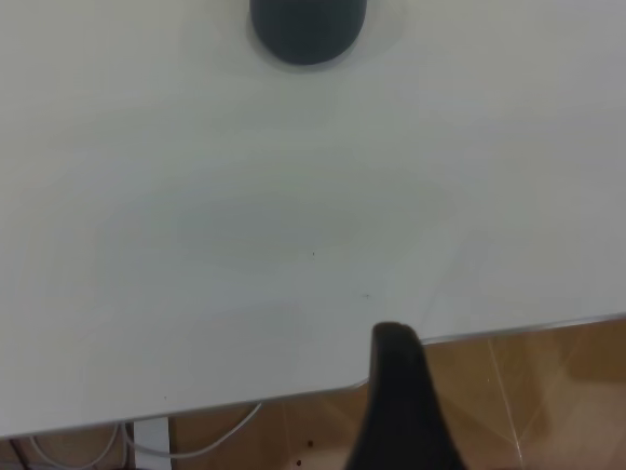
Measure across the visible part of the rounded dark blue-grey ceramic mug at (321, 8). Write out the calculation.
True span ≈ 9.0 cm
Endpoints: (250, 8), (365, 8)
Span in pixels = 365 − 250 = 115 px
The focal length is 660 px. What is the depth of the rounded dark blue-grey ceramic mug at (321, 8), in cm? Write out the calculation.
Distance = focal length × true span ÷ span in pixels = 660 × 9.0 ÷ 115 = 51.7 cm
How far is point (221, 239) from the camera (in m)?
0.48
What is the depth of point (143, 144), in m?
0.51
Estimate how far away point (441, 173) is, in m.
0.51
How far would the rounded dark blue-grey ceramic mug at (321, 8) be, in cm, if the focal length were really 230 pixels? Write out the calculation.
Distance = focal length × true span ÷ span in pixels = 230 × 9.0 ÷ 115 = 18.0 cm
